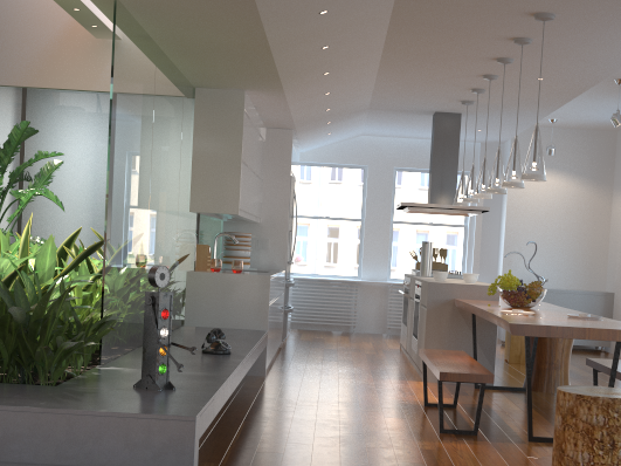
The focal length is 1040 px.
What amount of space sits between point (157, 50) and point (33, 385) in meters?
2.77

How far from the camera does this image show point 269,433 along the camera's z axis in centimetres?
575

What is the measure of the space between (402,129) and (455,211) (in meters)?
2.21

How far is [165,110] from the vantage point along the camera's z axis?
23.2 feet

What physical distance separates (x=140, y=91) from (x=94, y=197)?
303 cm

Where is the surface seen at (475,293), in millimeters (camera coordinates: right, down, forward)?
(1363, 497, 8518)

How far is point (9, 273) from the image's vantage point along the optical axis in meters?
5.66

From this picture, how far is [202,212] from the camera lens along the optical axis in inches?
329

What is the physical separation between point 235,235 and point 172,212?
253 cm

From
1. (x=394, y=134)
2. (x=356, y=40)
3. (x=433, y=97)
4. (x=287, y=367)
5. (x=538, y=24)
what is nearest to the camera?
(x=538, y=24)

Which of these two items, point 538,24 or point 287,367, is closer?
point 538,24

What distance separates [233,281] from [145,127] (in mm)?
2240

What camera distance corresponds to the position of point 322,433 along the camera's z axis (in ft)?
19.1

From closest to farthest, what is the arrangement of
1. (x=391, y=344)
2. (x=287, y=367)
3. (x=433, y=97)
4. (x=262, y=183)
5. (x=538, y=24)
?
1. (x=538, y=24)
2. (x=287, y=367)
3. (x=433, y=97)
4. (x=262, y=183)
5. (x=391, y=344)

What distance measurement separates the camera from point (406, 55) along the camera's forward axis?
787 cm

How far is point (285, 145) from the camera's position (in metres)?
10.9

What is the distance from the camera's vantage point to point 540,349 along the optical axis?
8.28m

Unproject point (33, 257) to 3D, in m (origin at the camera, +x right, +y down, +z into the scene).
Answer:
(-1.59, 0.14, 6.02)

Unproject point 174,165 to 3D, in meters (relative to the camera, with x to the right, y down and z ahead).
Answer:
(-0.98, -0.48, 7.58)

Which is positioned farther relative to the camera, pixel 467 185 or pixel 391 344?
pixel 391 344

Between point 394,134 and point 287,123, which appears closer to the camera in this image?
point 287,123

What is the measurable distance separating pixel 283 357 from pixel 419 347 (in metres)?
1.48

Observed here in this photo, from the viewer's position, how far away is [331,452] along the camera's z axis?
5.30 metres
